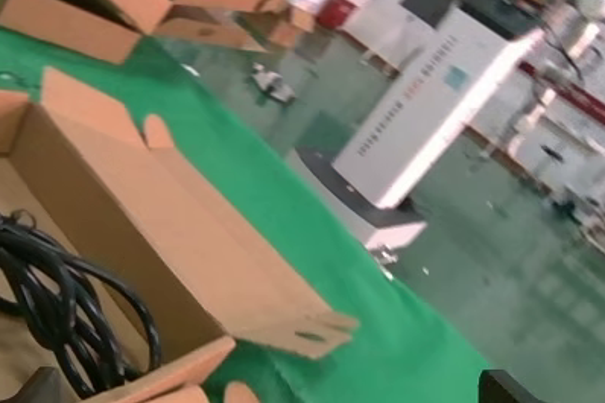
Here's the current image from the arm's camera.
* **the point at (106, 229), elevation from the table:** 29 mm
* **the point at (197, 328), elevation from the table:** 37 mm
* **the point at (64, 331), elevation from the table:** 50 mm
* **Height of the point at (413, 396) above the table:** 0 mm
